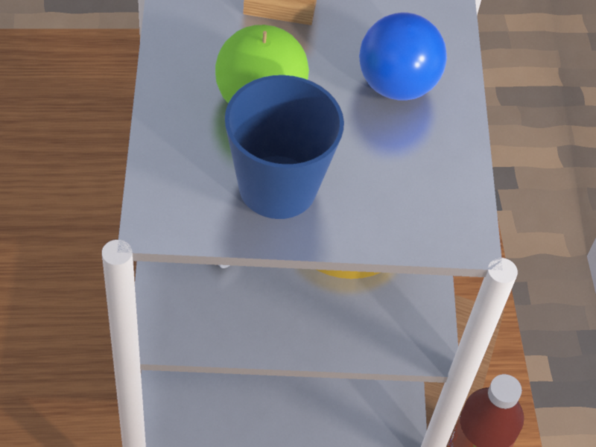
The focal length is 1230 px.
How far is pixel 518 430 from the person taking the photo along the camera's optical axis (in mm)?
1214

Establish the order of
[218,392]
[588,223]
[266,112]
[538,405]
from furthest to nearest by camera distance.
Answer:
[588,223] > [538,405] > [218,392] > [266,112]

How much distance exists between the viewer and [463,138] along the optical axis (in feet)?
3.09

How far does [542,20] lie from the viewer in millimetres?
2589

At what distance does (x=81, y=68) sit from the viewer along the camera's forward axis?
1.62 meters

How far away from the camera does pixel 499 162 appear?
2364 millimetres

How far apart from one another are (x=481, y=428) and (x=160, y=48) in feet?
1.65

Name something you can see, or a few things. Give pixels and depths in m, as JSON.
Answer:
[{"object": "bottle", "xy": [490, 416], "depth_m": 1.196}, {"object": "cup", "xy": [284, 136], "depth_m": 0.900}]

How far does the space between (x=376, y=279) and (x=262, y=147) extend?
21.0 cm

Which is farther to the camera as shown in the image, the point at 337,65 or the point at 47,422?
the point at 47,422

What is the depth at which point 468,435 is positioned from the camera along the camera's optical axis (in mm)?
1225

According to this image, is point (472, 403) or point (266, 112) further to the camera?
point (472, 403)

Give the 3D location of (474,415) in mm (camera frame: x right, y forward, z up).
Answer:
(174, 1210, -189)

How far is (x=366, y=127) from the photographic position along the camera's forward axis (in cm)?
94.1

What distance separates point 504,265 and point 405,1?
264 mm

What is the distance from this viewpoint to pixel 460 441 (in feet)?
4.10

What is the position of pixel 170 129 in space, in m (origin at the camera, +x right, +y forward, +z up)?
(-0.096, 0.926, 0.071)

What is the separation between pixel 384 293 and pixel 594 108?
1528 millimetres
